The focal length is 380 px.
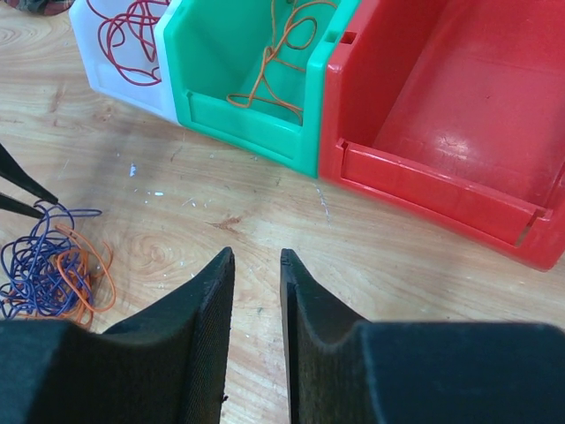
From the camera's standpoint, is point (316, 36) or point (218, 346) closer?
point (218, 346)

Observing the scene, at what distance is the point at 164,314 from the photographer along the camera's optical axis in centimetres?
8.3

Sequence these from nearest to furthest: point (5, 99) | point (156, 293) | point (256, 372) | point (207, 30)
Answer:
1. point (256, 372)
2. point (207, 30)
3. point (156, 293)
4. point (5, 99)

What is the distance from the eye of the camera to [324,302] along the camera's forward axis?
0.300 ft

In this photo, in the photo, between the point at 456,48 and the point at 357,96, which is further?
the point at 456,48

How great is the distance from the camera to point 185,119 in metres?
0.27

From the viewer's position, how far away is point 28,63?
46.0 centimetres

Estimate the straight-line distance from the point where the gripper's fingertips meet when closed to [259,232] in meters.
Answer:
0.11

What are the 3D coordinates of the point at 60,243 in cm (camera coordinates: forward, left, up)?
(30.2, 18.0, -2.5)

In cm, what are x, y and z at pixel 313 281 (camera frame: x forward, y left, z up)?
(10.9, -0.9, -2.0)

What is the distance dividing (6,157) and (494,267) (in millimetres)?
294

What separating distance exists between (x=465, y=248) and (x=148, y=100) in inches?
9.56

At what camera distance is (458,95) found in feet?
0.76

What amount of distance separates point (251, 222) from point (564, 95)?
0.20 metres

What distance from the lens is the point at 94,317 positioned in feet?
0.96

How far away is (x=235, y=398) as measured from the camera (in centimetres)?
23.1

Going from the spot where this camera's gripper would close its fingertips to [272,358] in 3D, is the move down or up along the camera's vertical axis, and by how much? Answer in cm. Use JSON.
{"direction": "down", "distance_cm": 7.0}

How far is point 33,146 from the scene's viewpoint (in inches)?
15.71

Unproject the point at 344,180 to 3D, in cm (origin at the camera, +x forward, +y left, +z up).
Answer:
(20.9, -3.4, 1.7)

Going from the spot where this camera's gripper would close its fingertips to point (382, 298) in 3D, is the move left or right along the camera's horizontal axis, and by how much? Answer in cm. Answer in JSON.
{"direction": "right", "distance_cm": 6.6}

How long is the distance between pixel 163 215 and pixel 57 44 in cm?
30.7

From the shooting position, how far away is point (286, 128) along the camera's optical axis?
0.22 m

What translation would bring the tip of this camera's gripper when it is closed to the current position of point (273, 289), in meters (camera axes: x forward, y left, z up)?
(0.094, -0.003, -0.031)

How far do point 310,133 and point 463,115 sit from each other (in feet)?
0.31

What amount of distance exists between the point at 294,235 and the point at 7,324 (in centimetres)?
21.8

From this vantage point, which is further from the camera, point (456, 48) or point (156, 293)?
point (156, 293)

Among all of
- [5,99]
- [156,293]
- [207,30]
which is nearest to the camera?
[207,30]
